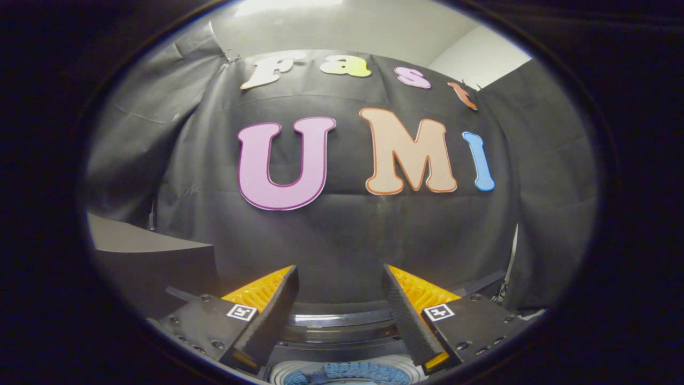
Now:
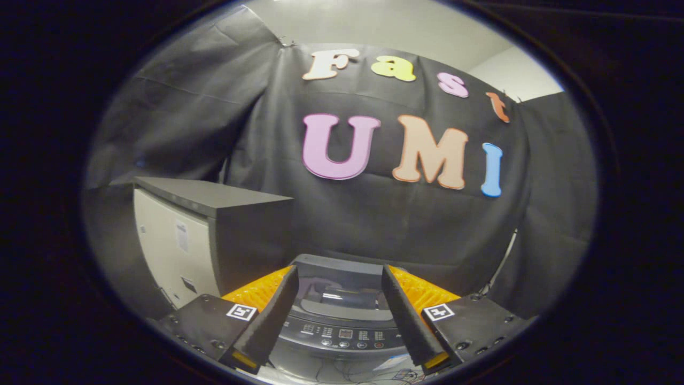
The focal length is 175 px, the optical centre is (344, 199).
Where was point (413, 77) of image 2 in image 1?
[369, 72]
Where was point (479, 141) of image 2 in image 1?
[457, 131]
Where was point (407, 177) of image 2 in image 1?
[387, 188]
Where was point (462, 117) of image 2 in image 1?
[432, 108]
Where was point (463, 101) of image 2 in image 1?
[427, 92]
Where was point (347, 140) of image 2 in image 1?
[295, 152]
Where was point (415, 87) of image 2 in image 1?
[373, 82]
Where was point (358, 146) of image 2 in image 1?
[311, 157]
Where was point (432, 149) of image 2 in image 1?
[409, 146]
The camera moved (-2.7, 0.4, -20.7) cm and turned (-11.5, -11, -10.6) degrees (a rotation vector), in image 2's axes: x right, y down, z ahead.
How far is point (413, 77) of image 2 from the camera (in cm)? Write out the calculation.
Same point in image 1: (369, 72)
Lens distortion: too large to triangulate
Depth ≈ 58.4 cm
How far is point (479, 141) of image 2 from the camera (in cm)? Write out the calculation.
Same point in image 1: (457, 131)
Lens distortion: too large to triangulate
Depth ≈ 57.7 cm
